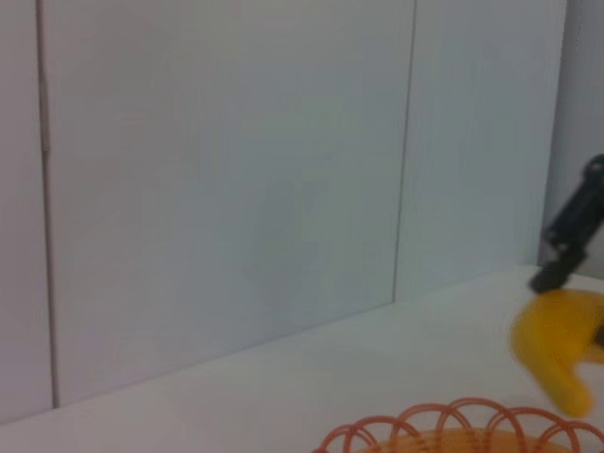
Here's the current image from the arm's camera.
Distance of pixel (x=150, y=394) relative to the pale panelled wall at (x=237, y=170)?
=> 18.7 centimetres
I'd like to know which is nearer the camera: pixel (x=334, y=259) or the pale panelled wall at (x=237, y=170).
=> The pale panelled wall at (x=237, y=170)
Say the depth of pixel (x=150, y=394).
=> 43.3 centimetres
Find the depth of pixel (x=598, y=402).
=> 44.7 centimetres
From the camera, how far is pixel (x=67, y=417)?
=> 39.7 centimetres
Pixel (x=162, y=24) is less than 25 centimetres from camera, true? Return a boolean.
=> False
